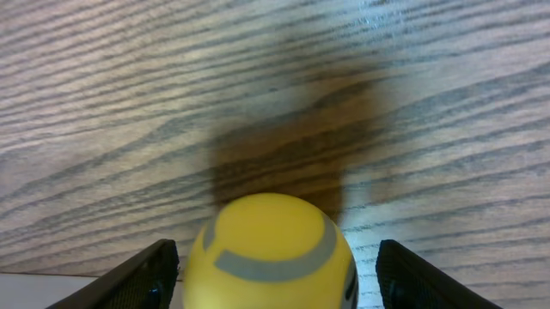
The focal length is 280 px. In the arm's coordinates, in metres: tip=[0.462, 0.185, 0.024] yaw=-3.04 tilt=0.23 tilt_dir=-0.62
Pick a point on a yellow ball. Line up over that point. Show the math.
Yellow ball: at (270, 261)
Where the gripper would land: (271, 255)
Error right in the image ≈ 0.002 m
Error up in the image ≈ 0.011 m (measured parallel to the ground, though from here the point appears below the landing spot)
Image right, in the arm's axes = (cos(yaw), sin(yaw)) = (cos(-3.04), sin(-3.04)) = (-0.995, -0.101)
Image up, in the arm's axes = (-sin(yaw), cos(yaw)) = (0.101, -0.995)
Move = error right × image right + error up × image up = 0.002 × (-0.995, -0.101) + 0.011 × (0.101, -0.995) = (-0.001, -0.011) m
Goal = tip + move = (0.462, 0.185) + (-0.001, -0.011) = (0.461, 0.174) m
Length of the move = √((-0.001)² + (-0.011)²) = 0.011 m
Lined up before moving (within 0.02 m)? 0.011 < 0.02, so yes
